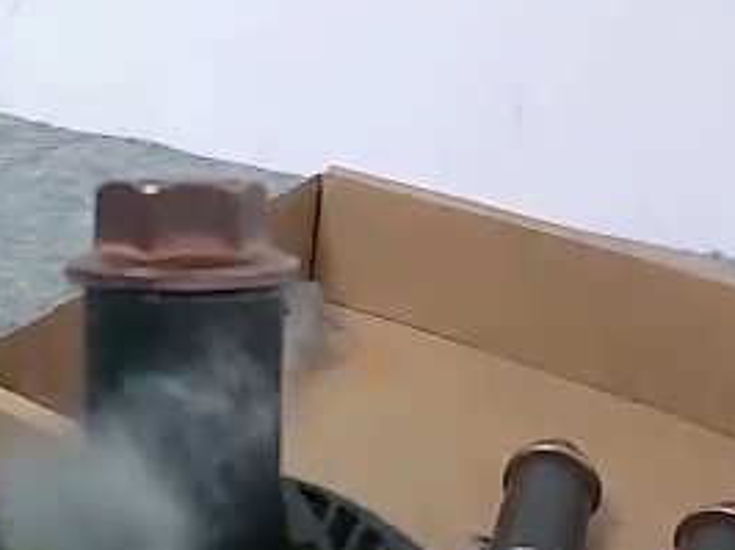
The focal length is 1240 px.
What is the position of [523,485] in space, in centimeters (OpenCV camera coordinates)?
(3.2, 4.4, 26.4)

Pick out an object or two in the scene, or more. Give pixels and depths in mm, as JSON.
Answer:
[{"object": "copper bolt", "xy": [183, 228], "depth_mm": 110}, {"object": "black sleeve", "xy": [183, 429], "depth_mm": 108}, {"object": "cardboard box", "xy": [609, 316], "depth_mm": 331}]

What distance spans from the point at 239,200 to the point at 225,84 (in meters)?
0.386

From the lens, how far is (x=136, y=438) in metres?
0.108

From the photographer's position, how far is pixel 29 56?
52.2 cm

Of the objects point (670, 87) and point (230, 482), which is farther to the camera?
point (670, 87)

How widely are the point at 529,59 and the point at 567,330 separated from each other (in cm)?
13.4

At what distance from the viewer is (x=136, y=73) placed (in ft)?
1.653

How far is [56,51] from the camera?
1.692 feet

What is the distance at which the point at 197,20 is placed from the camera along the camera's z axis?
0.484 m

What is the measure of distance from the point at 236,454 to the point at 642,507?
0.652ft

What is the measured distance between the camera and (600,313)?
33.2cm

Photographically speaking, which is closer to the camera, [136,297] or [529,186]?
[136,297]

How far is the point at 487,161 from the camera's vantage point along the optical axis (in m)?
0.459

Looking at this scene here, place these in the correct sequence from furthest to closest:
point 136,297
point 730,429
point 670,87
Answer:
point 670,87 → point 730,429 → point 136,297

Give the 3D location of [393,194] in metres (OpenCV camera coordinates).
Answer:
(0.007, -0.023, 0.350)

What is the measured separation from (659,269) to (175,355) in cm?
23.1

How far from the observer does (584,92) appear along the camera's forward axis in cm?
43.5
